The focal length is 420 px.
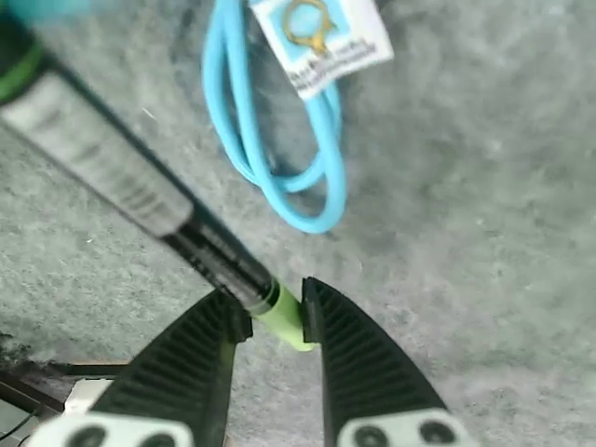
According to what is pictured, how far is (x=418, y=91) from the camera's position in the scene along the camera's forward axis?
0.132m

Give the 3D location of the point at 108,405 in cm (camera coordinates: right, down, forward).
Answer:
(-3.7, 3.4, 7.9)

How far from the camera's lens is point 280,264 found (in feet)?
0.593

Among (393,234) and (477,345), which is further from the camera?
(477,345)

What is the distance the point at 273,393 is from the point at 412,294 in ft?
0.358

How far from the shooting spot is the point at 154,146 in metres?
0.154

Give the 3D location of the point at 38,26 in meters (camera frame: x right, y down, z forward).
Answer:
(-0.086, -0.064, 0.134)

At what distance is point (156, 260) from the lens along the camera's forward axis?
189 mm

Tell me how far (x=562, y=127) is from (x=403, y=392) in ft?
0.330

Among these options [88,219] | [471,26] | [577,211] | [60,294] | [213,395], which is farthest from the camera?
[60,294]

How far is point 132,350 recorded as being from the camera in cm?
23.7

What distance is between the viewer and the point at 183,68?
136 millimetres

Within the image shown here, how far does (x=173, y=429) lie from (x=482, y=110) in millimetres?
122

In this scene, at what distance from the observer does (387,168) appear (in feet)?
0.485

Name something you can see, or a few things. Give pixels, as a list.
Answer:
- pen (113, 163)

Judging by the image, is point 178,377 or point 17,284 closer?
point 178,377

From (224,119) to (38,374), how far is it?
226mm

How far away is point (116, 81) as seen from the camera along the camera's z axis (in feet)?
0.464
